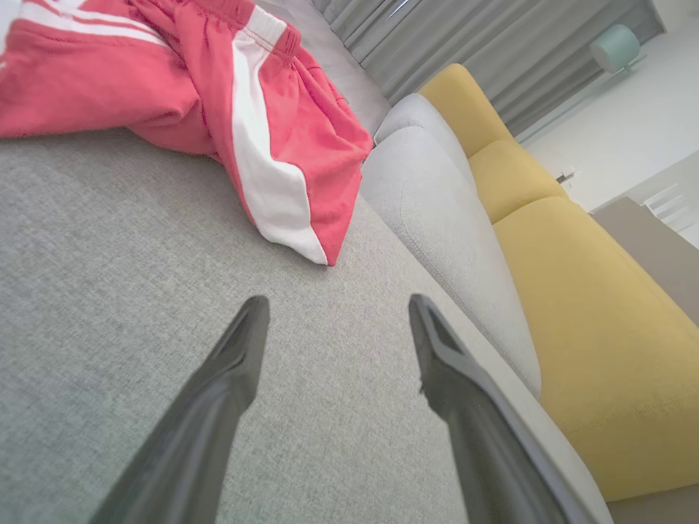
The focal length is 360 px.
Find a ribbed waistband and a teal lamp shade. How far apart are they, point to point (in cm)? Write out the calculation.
Ribbed waistband: pixel (276, 35), depth ≈ 20.3 cm
Teal lamp shade: pixel (616, 46), depth ≈ 240.6 cm
Gap in the image plane ≈ 250.6 cm
Depth gap = 240.6 − 20.3 = 220.3 cm
Distance = √(gap in the image plane² + depth gap²) = √(250.6² + 220.3²) = 333.7 cm
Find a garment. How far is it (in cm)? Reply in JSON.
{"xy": [192, 71], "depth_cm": 17.5}
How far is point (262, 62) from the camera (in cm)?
20.7
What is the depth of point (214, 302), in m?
0.176
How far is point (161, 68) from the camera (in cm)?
16.8
